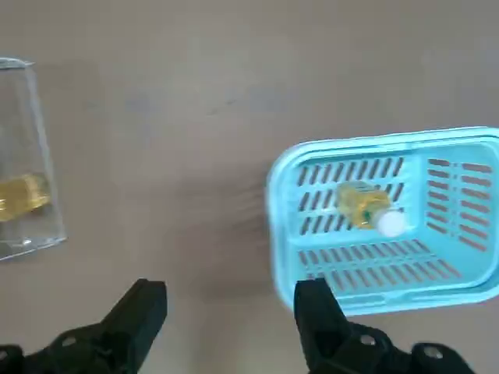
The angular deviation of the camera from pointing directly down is 11°.
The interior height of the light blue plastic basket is 18 centimeters.
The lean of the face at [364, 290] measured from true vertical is 10°.
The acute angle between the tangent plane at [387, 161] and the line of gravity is 88°.
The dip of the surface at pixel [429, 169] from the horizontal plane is 81°.
